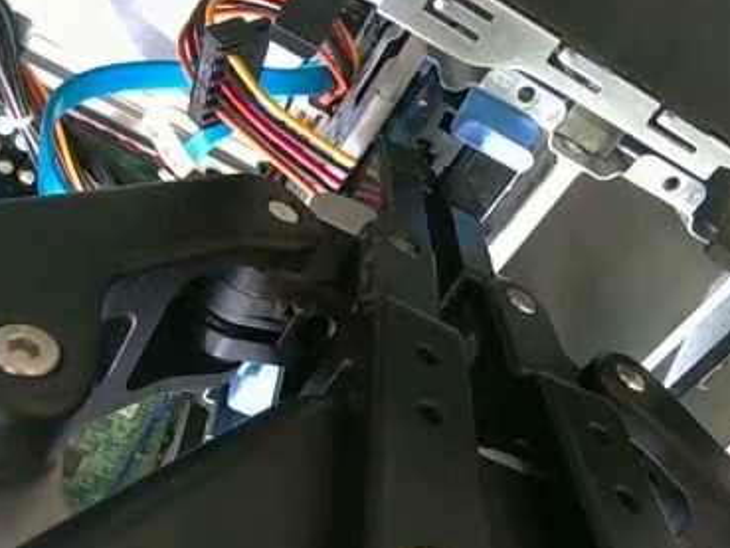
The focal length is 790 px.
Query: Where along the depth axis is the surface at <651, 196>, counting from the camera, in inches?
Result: Somewhere near 9.0 inches.
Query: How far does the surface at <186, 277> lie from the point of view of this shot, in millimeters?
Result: Around 99 millimeters.
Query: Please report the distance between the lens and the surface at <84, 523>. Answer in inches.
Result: Close to 2.6 inches.
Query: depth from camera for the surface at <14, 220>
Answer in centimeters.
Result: About 8.6 centimeters from the camera.
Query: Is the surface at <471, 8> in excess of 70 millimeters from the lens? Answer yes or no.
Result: yes
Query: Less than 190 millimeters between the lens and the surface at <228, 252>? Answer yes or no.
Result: yes
